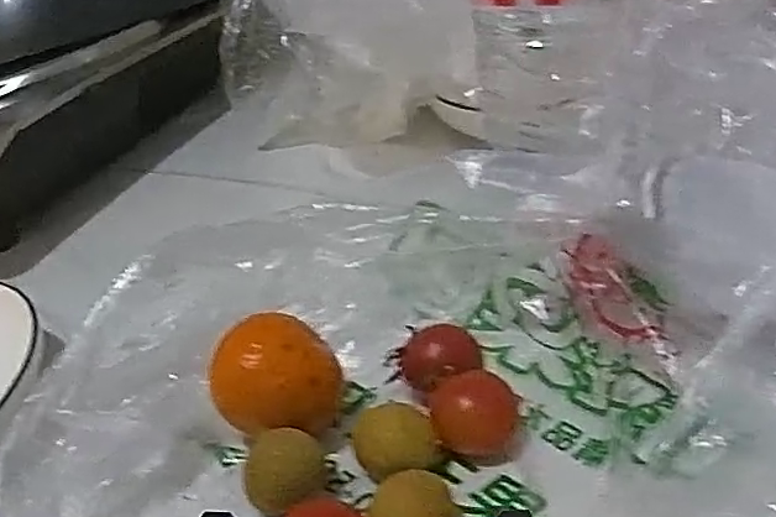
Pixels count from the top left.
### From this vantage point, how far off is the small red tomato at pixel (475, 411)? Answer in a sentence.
The small red tomato at pixel (475, 411) sits about 9.1 in away.

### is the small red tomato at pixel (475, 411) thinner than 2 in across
Yes.

